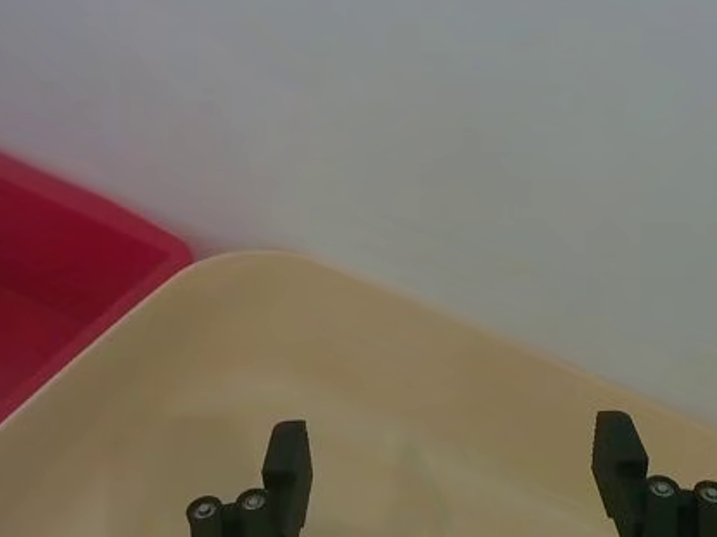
Pixel column 40, row 505 vs pixel column 545, row 225, which is nearer the lens? Tell me briefly. Answer: Should be pixel column 40, row 505.
So which is further, pixel column 532, row 227 or pixel column 555, row 59? Tell me briefly. Answer: Pixel column 532, row 227 sits farther back.
If I'm looking through this camera, how far away is pixel column 512, row 232? (Unit: mm) Tell me briefly. Answer: About 277 mm.
What's the range from the camera to pixel column 503, row 140? (Unit: mm) Tell me briefly. Answer: I'd say 258 mm.
430 mm: is pixel column 382, row 64 farther than that from the camera? Answer: no
If you measured straight from pixel column 555, row 59 to pixel column 40, row 505 with a ruler, what would you get? (Unit: mm) Tell me briefly. Answer: That's roughly 231 mm.
